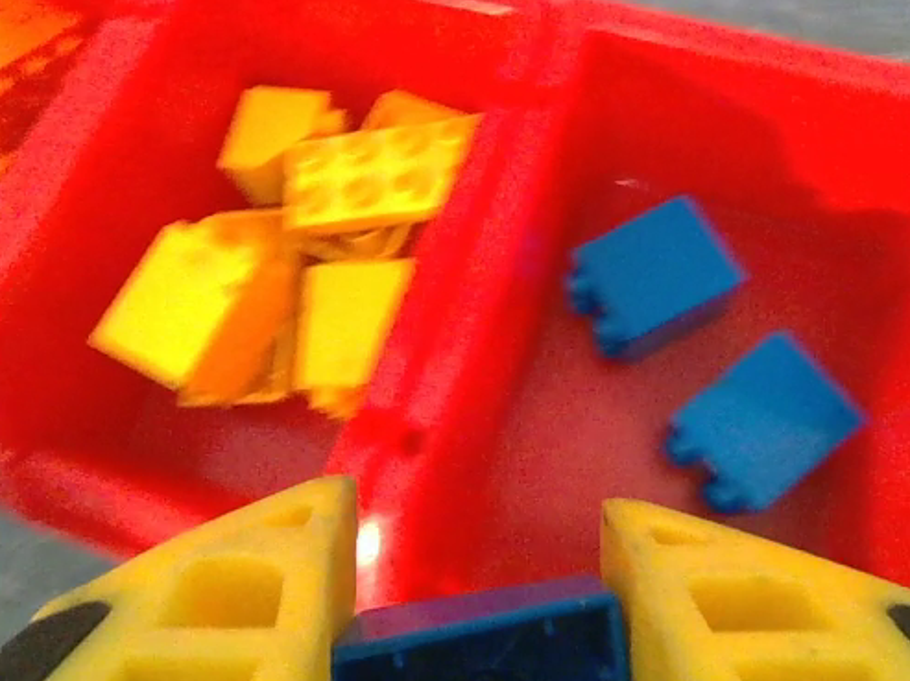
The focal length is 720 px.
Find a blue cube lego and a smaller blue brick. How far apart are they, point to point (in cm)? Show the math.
Blue cube lego: pixel (536, 645), depth: about 7.1 cm
Smaller blue brick: pixel (774, 418), depth: about 18.7 cm
Offset across the image: about 6.8 cm
Depth offset = 18.7 - 7.1 = 11.6 cm
Distance = sqrt(offset across the image^2 + depth offset^2) = sqrt(6.8^2 + 11.6^2) = 13.4 cm
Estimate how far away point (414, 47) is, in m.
0.223
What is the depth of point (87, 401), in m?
0.220
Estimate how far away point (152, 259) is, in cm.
20.2
